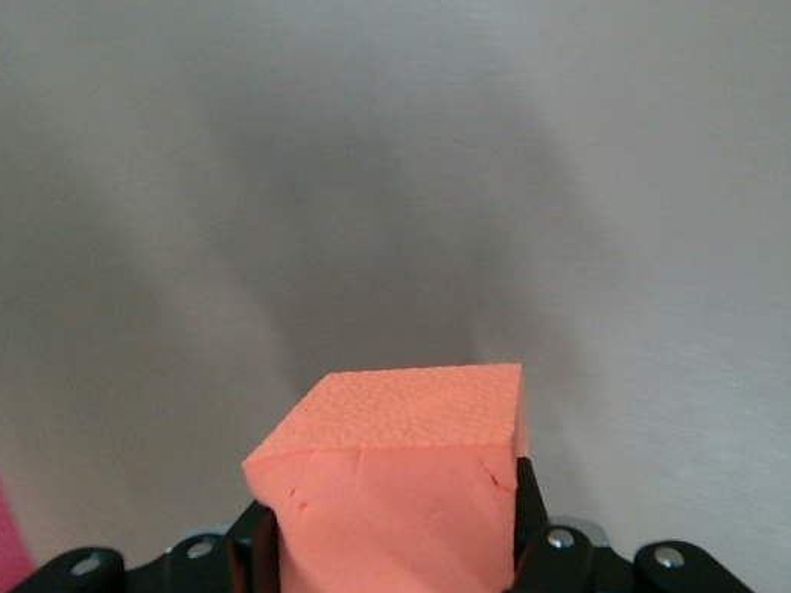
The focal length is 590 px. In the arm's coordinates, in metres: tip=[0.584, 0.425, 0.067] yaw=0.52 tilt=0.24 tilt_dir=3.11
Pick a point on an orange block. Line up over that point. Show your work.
Orange block: at (385, 476)
Going straight down, the gripper lands at: (406, 484)
Error right in the image: about 0.007 m (measured parallel to the ground, though from here the point appears left of the landing spot)
Error up in the image: about 0.016 m
Image right, in the arm's axes = (cos(yaw), sin(yaw)) = (cos(0.52), sin(0.52)) = (0.868, 0.497)
Image up, in the arm's axes = (-sin(yaw), cos(yaw)) = (-0.497, 0.868)
Move = error right * image right + error up * image up = 0.007 * (0.868, 0.497) + 0.016 * (-0.497, 0.868) = (-0.002, 0.017) m
Goal = tip + move = (0.584, 0.425) + (-0.002, 0.017) = (0.582, 0.442) m
Distance to move = sqrt((-0.002)^2 + 0.017^2) = 0.017 m
Already lined up (within 0.02 m)? 0.017 < 0.02, so yes
